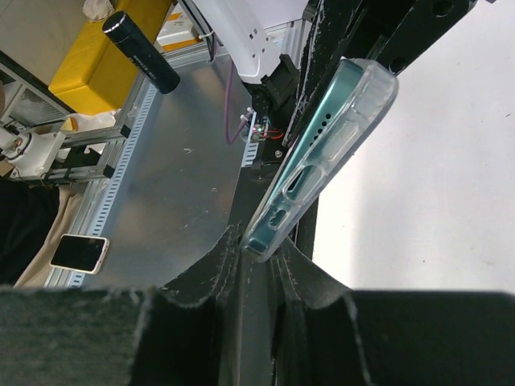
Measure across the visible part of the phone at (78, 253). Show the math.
Actual size ≈ 7.8 cm
Edges: (76, 270), (82, 235)
Size in the image = √((82 - 76)² + (270 - 235)²) = 36 px
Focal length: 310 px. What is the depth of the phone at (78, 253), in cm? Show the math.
Depth = focal length × actual size / size in the image = 310 × 7.8 / 36 = 67.2 cm
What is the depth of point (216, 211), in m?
0.587
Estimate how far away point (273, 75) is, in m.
0.504
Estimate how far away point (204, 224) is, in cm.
58.4
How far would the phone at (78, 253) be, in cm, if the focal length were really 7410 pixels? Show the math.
Depth = focal length × actual size / size in the image = 7410 × 7.8 / 36 = 1605.5 cm
